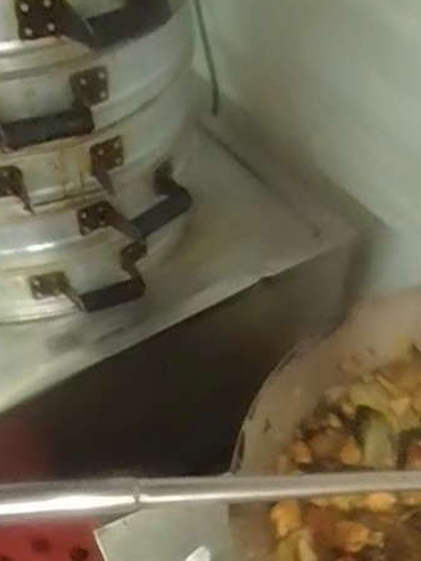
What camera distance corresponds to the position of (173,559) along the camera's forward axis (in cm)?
69.1

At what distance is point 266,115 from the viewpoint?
149.5 centimetres

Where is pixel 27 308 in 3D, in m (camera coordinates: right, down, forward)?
(-0.291, 0.048, 1.122)

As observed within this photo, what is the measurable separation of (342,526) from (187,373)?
2.729 feet

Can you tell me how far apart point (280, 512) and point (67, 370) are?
622 mm

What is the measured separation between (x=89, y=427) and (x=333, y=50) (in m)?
0.85

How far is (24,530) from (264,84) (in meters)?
0.98

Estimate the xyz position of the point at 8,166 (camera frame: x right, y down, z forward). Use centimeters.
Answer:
(-26.6, -14.6, 95.1)

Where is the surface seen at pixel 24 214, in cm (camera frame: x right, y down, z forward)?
(-26.6, -9.0, 102.2)

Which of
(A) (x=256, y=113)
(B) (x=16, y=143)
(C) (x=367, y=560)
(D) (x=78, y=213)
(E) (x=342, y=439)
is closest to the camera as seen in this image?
(C) (x=367, y=560)

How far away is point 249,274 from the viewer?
3.797ft

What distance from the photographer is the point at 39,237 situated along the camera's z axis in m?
1.06

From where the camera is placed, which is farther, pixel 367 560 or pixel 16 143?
pixel 16 143

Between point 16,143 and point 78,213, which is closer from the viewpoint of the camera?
point 16,143

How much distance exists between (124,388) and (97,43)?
0.69 metres

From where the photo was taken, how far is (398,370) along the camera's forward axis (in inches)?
26.97

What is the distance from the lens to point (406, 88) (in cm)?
126.8

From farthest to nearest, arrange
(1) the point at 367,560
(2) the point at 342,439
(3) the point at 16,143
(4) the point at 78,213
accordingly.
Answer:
1. (4) the point at 78,213
2. (3) the point at 16,143
3. (2) the point at 342,439
4. (1) the point at 367,560

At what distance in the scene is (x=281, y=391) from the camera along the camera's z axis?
2.022 ft

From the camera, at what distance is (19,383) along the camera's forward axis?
1094 millimetres

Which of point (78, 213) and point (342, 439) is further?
point (78, 213)

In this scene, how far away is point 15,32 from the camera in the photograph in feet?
2.77

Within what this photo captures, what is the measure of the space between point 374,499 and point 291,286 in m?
0.79
